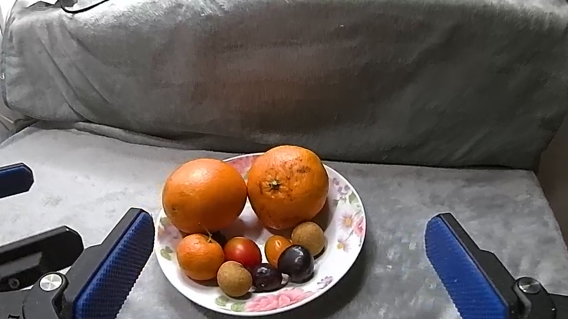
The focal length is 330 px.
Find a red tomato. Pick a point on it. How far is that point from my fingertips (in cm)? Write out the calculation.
Where the fingertips would meet: at (289, 210), depth ≈ 12.9 cm
Red tomato: at (239, 249), depth ≈ 23.9 cm
Ahead = object depth - fingertip depth = 23.9 - 12.9 = 11.0 cm
Right of the fingertips ≈ -3.8 cm
Down from the fingertips ≈ 6.3 cm
Straight-line distance = sqrt(ahead^2 + right^2 + down^2) = sqrt(11.0^2 + (-3.8)^2 + 6.3^2) = 13.2 cm
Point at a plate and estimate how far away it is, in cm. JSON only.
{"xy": [343, 217], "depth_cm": 27.0}
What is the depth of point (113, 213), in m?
0.309
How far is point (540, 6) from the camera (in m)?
0.244
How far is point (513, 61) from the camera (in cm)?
26.4
